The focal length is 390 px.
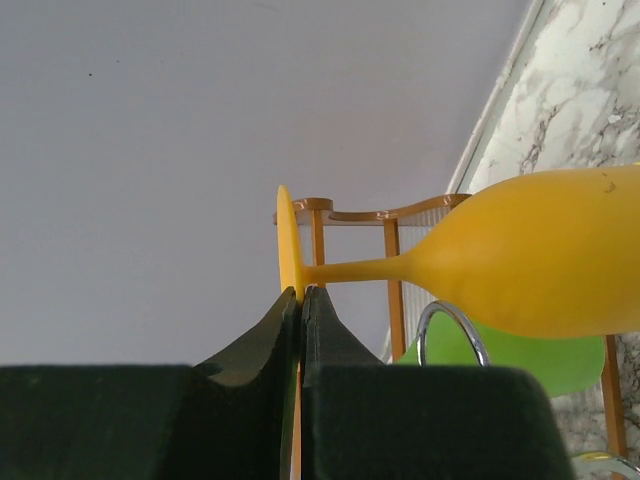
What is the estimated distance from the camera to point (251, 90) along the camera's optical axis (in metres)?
0.454

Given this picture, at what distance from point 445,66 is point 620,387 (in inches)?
16.46

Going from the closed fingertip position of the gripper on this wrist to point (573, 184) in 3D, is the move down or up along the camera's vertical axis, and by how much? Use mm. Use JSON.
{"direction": "up", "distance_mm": 43}

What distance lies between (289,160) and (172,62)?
0.586 feet

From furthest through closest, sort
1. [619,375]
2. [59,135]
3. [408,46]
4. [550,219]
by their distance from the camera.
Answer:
[408,46] → [59,135] → [619,375] → [550,219]

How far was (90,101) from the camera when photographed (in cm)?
40.8

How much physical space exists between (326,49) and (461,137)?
0.821ft

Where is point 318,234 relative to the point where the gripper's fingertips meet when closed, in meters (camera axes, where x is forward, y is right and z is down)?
(0.216, 0.002, -0.028)

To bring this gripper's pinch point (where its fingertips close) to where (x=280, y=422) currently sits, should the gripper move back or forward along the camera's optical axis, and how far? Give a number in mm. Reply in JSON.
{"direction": "back", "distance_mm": 80}

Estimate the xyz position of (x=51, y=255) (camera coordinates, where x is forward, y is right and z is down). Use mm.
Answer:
(492, -346, 13)

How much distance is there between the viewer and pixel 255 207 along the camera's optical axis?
0.548 meters

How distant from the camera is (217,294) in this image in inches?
24.45

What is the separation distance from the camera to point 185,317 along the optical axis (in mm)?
626

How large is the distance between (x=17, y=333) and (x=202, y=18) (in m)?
0.490

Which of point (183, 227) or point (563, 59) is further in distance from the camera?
point (183, 227)

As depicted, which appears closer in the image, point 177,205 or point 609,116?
point 609,116

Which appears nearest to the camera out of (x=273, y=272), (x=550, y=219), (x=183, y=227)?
(x=550, y=219)

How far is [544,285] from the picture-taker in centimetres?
14.7

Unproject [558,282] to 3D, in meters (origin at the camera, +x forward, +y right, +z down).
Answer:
(0.146, 0.088, 0.014)

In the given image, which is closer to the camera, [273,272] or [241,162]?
[241,162]

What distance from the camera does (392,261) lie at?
16.5 centimetres

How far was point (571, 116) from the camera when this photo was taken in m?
0.433

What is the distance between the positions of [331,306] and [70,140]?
0.433m

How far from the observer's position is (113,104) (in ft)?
1.366

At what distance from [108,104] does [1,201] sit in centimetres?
16.9

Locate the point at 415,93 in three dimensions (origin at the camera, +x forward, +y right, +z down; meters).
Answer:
(0.519, 0.122, -0.202)

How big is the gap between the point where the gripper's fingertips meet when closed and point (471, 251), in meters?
0.067
